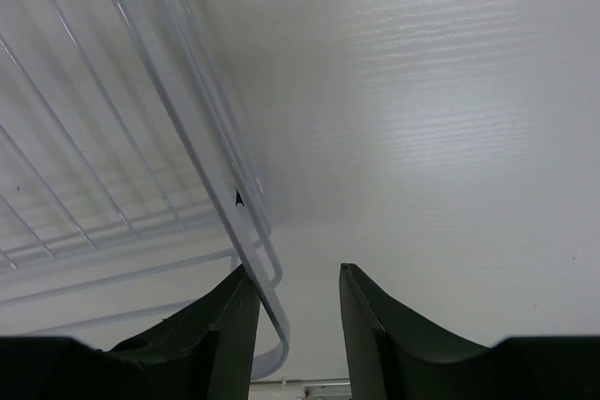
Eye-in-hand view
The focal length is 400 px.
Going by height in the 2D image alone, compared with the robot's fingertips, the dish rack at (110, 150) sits higher.
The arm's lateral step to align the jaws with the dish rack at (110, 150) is 107 millimetres to the left.
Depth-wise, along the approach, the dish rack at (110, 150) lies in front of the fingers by 94 millimetres.
